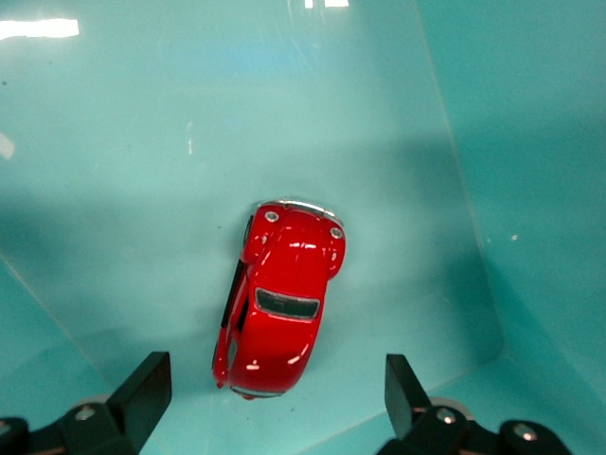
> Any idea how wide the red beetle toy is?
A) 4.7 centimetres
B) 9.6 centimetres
A
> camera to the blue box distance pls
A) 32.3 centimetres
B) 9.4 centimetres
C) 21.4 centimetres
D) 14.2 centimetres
D
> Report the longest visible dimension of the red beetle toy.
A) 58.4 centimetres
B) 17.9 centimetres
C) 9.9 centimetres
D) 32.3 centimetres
C
